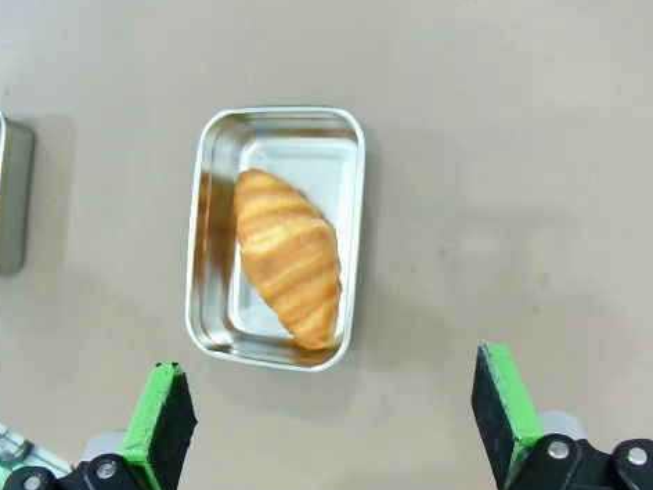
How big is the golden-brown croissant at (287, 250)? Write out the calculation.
Real size ≈ 12.3 cm
Edge pixels: (279, 178), (299, 343)
Size in the image = √((299 − 279)² + (343 − 178)²) = 166 px
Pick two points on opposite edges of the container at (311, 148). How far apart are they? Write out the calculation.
Real size ≈ 19.0 cm
Edge pixels: (264, 365), (283, 107)
Size in the image = √((283 − 264)² + (365 − 107)²) = 259 px
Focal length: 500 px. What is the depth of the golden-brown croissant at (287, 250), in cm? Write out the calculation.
Distance = focal length × real size ÷ size in the image = 500 × 12.3 ÷ 166 = 37.0 cm
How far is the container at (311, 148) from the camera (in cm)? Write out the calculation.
Distance = focal length × real size ÷ size in the image = 500 × 19.0 ÷ 259 = 36.7 cm
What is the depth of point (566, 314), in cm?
33.8
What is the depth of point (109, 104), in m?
0.45
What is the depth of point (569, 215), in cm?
33.8
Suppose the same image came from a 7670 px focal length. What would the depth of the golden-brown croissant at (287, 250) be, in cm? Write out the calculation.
Distance = focal length × real size ÷ size in the image = 7670 × 12.3 ÷ 166 = 568.3 cm
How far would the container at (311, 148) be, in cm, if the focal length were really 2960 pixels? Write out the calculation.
Distance = focal length × real size ÷ size in the image = 2960 × 19.0 ÷ 259 = 217.1 cm
